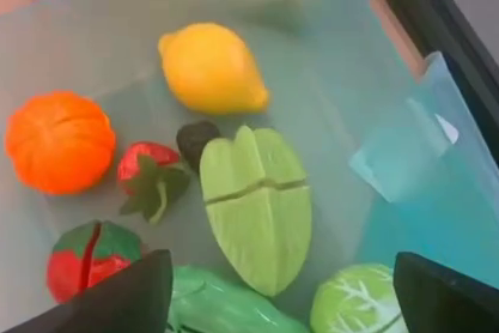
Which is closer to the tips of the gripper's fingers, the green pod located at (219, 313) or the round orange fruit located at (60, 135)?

green pod

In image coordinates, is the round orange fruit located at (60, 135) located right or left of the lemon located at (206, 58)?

left

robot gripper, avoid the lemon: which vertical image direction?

down

